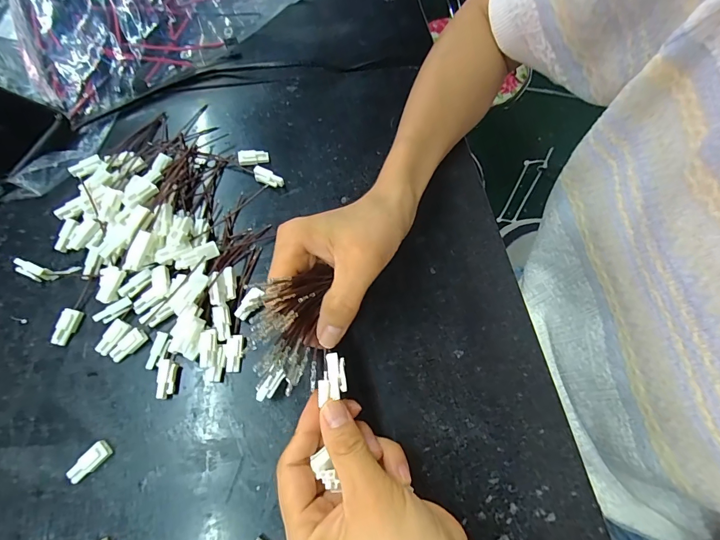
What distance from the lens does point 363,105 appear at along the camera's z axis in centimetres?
36.2

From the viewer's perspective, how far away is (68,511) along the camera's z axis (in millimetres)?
232

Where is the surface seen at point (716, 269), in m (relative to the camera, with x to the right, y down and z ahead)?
(0.181, 0.000, 0.195)

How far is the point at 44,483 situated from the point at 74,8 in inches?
14.78

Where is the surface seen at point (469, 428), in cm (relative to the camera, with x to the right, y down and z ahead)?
(7.4, 10.7, 25.9)

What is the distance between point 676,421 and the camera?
0.223 meters

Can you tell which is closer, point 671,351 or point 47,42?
point 671,351

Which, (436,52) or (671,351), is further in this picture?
(436,52)

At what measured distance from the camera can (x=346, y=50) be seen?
15.31 inches

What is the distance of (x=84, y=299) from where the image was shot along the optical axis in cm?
28.1

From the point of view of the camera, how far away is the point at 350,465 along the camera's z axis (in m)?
0.195

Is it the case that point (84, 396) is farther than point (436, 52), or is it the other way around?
point (436, 52)

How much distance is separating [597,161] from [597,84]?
6.1 centimetres

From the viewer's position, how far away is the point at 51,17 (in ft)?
1.071

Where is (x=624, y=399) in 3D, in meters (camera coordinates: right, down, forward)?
(0.182, 0.089, 0.265)

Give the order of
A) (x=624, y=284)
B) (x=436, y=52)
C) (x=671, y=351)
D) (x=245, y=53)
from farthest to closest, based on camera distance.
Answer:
(x=245, y=53)
(x=436, y=52)
(x=624, y=284)
(x=671, y=351)

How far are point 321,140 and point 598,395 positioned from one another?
306 millimetres

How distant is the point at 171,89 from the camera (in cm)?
36.3

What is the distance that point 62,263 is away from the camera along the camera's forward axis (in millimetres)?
293

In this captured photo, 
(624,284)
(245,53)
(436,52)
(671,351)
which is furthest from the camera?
(245,53)

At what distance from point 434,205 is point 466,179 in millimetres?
43

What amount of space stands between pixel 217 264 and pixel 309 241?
3.65 inches
